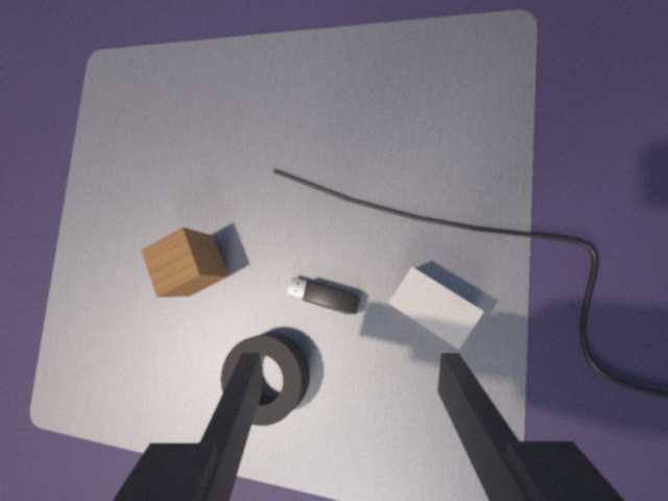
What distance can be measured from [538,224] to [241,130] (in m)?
0.22

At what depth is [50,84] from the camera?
326 mm

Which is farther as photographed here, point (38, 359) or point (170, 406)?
point (38, 359)

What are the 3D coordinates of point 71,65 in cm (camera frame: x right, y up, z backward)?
(-24.9, 17.5, -32.3)

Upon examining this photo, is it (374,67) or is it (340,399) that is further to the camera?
(374,67)

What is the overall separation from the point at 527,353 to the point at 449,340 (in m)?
0.05

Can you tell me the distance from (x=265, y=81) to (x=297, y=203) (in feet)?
0.34

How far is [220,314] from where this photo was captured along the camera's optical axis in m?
0.26

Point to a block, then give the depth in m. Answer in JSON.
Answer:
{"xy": [435, 308], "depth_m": 0.200}

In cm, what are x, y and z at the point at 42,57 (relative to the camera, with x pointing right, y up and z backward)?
(-28.5, 18.8, -33.3)

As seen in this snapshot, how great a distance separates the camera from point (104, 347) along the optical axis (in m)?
0.28

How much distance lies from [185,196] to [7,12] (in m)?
0.31

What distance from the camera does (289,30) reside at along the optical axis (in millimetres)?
273

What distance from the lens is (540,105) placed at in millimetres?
223

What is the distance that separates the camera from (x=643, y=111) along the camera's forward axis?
20.9 centimetres

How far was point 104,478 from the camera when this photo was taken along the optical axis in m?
0.27

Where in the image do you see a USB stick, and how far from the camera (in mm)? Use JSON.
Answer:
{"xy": [325, 295], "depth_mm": 229}

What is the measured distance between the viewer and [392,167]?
0.784ft

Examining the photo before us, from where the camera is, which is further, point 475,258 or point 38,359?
point 38,359
